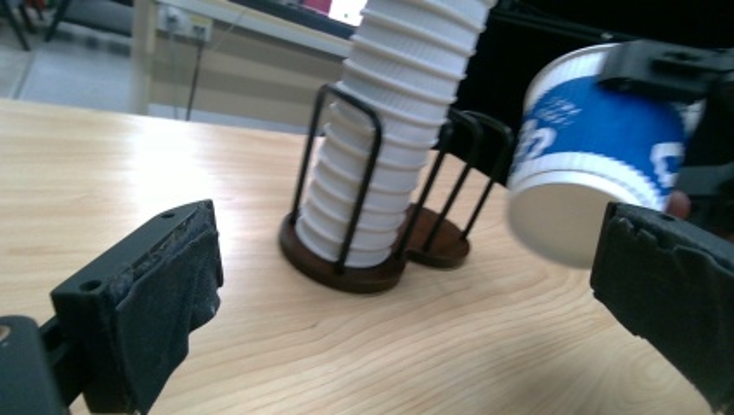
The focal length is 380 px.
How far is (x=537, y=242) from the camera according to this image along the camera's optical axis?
0.575 feet

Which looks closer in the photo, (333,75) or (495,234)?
(495,234)

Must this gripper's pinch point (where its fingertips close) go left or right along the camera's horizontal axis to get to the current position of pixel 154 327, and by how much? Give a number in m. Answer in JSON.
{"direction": "left", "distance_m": 0.046}

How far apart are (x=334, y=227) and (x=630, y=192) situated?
176mm

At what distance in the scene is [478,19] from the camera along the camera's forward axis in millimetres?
223

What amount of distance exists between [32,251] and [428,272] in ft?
0.902

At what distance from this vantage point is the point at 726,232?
0.200 meters

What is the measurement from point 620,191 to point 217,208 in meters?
0.279

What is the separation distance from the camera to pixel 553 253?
17.4 centimetres

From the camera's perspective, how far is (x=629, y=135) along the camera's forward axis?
15.2 centimetres

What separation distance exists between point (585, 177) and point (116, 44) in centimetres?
411.4

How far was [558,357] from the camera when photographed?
28.3cm

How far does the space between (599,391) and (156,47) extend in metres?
1.533

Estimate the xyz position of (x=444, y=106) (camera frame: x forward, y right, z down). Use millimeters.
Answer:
(243, 50, -66)

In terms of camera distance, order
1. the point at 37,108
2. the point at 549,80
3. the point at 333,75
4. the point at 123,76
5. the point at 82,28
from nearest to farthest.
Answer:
1. the point at 549,80
2. the point at 37,108
3. the point at 333,75
4. the point at 123,76
5. the point at 82,28

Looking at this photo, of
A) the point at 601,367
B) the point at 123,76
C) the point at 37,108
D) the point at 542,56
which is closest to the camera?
the point at 601,367

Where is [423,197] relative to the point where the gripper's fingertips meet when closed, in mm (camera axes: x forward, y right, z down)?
(180, 34, -15)

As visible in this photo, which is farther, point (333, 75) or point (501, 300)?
point (333, 75)

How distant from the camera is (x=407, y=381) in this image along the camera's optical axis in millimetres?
217

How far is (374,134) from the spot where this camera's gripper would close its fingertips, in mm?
123

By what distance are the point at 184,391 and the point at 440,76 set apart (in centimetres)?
21.5

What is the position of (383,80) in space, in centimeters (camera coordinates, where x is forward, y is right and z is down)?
(22.3, 1.0, -7.6)

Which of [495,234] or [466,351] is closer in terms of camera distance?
[466,351]

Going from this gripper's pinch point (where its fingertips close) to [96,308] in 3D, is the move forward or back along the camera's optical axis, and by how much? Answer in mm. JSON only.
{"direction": "back", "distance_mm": 60}

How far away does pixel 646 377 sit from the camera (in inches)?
11.65

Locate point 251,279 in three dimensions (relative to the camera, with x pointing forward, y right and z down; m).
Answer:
(0.251, -0.077, 0.048)

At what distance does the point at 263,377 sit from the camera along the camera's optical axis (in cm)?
19.0
